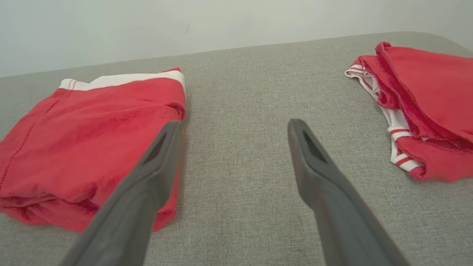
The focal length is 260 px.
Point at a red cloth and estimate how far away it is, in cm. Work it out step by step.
Location: (72, 148)
Opposite edges: (13, 217), (141, 74)
Size in the image = √((141 - 13)² + (217 - 74)²) = 192 px
Real size ≈ 16.9 cm
Distance = focal length · real size / size in the image = 260 · 16.9 / 192 = 22.9 cm
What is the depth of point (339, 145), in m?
0.241
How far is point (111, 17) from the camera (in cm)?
60.7
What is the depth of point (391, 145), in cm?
23.6
